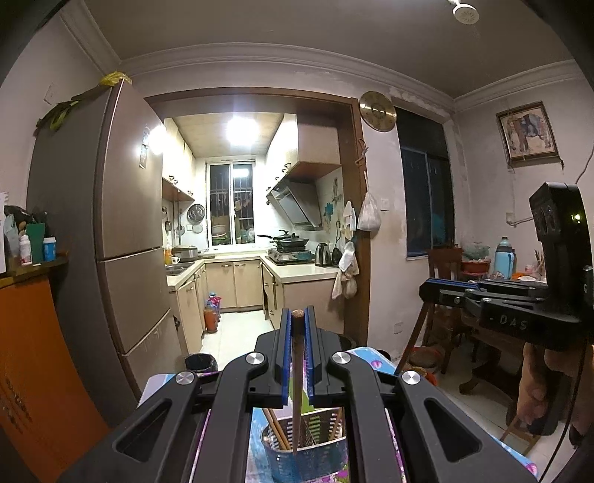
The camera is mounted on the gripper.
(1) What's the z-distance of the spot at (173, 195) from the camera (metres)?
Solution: 2.520 m
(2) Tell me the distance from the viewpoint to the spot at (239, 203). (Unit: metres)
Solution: 3.515 m
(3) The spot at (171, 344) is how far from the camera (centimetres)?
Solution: 103.6 cm
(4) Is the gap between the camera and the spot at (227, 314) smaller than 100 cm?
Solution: nope
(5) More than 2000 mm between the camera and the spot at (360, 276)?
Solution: nope
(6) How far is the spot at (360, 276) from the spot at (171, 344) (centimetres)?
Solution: 130.4 cm
